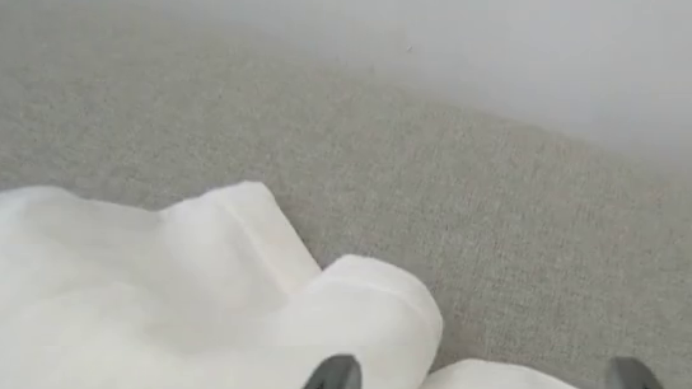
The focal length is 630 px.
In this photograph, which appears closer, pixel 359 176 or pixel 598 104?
pixel 359 176

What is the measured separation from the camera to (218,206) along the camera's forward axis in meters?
0.282

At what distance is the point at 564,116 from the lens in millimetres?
412

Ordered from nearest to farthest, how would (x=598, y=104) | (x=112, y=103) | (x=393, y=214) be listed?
1. (x=393, y=214)
2. (x=112, y=103)
3. (x=598, y=104)

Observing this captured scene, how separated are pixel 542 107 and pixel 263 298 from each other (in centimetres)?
24.9

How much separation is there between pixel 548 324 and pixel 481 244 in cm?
4.9

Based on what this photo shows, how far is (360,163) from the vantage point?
31.3 cm

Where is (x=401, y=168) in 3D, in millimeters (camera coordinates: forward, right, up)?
(311, 27, 12)

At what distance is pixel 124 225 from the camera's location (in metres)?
0.269

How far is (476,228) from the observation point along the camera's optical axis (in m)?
0.283

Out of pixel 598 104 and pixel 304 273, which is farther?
pixel 598 104

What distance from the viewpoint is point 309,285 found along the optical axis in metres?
0.247

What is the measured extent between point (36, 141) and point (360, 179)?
0.467 feet

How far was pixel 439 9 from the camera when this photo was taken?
1.289ft

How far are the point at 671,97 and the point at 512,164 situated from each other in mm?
137

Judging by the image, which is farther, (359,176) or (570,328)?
(359,176)

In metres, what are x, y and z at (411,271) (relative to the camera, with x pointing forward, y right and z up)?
(0.265, 0.027, -0.032)

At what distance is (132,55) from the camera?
0.364 meters

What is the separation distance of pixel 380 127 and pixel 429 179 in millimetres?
43

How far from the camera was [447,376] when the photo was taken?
221 millimetres

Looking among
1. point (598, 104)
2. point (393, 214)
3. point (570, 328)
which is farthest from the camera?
point (598, 104)

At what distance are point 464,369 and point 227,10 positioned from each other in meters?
0.318

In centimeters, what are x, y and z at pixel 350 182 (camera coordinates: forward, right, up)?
(30.3, 0.3, 0.5)
